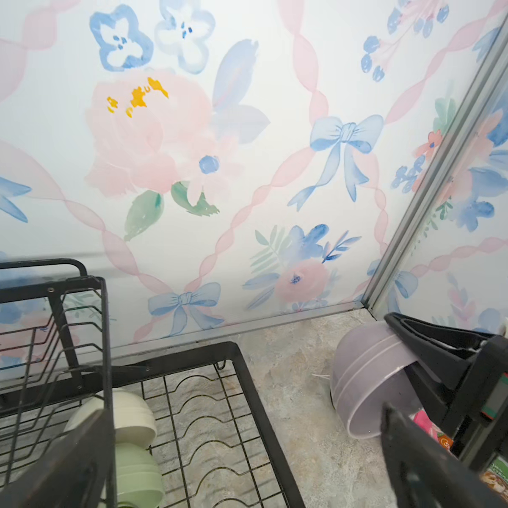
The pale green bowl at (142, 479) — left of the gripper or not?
Yes.

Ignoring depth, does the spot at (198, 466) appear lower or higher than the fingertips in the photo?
Lower.

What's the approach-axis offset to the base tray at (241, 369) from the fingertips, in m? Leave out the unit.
0.297

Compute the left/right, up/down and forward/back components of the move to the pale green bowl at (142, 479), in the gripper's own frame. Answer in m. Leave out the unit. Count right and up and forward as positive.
[-0.117, -0.252, 0.112]

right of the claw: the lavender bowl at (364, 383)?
Yes.

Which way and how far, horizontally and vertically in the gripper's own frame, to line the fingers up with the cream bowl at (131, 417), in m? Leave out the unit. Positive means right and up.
[-0.145, -0.232]

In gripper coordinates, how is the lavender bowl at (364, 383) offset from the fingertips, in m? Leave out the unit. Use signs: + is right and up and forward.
[0.092, -0.098, 0.099]

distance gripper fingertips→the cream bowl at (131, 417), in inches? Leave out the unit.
12.6

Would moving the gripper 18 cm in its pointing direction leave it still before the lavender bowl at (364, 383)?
No.

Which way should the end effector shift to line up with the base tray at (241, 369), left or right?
left

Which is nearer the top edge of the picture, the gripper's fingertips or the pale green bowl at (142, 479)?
The gripper's fingertips.

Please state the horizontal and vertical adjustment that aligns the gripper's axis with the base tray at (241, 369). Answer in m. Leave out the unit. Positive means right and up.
[-0.014, -0.295]

